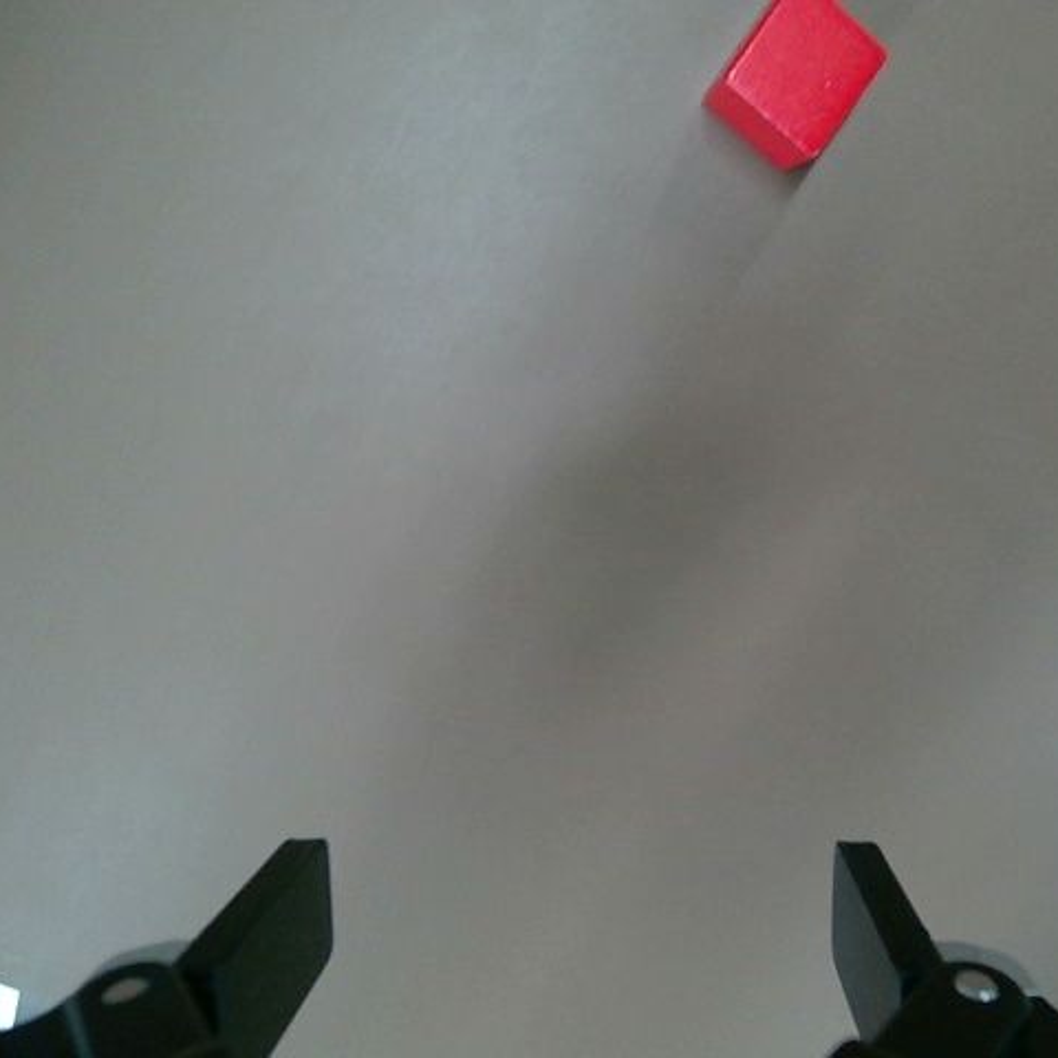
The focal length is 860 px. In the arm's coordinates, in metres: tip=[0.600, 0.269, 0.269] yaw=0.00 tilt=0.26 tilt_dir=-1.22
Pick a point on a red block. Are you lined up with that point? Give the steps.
Red block: at (803, 67)
Where the gripper would land: (565, 493)
Gap right in the picture ~ 0.099 m
Gap up in the picture ~ 0.178 m
Picture right, in the arm's axes = (cos(yaw), sin(yaw)) = (cos(0.00), sin(0.00)) = (1.000, 0.000)
Picture up, in the arm's axes = (-sin(yaw), cos(yaw)) = (0.000, 1.000)
Move = gap right * picture right + gap up * picture up = 0.099 * (1.000, 0.000) + 0.178 * (0.000, 1.000) = (0.099, 0.178) m
Goal = tip + move = (0.600, 0.269) + (0.099, 0.178) = (0.699, 0.447) m
Distance to move = sqrt(0.099**2 + 0.178**2) = 0.204 m
Lined up (within 0.02 m)? 0.204 >= 0.02, so no
